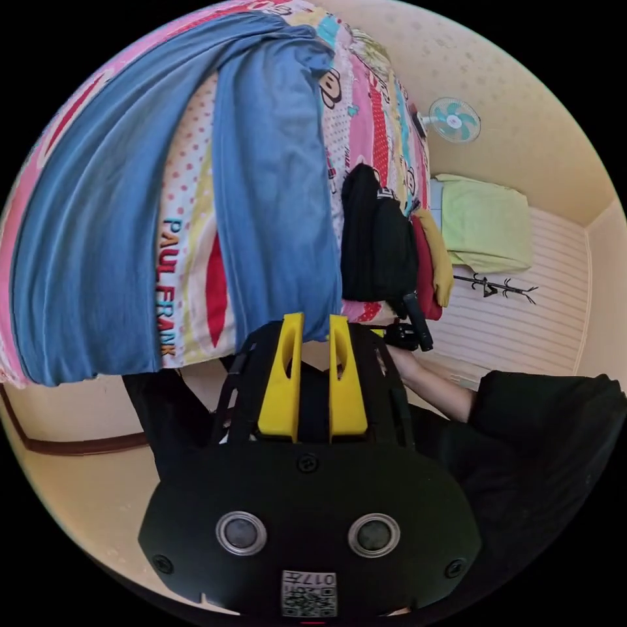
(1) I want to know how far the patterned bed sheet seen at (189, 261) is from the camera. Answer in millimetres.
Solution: I'd say 180 mm.
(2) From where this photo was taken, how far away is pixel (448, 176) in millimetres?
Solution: Its depth is about 1307 mm.
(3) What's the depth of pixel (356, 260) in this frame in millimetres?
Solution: 383 mm from the camera.
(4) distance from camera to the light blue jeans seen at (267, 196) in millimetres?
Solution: Roughly 225 mm.
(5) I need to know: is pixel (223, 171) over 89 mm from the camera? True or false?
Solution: true
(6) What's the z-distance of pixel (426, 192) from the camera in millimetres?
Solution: The camera is 838 mm from pixel (426, 192).
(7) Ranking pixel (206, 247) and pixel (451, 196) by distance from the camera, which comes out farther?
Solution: Pixel (451, 196) is the more distant one.
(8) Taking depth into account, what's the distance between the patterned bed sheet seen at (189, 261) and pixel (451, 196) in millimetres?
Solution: approx 2333 mm
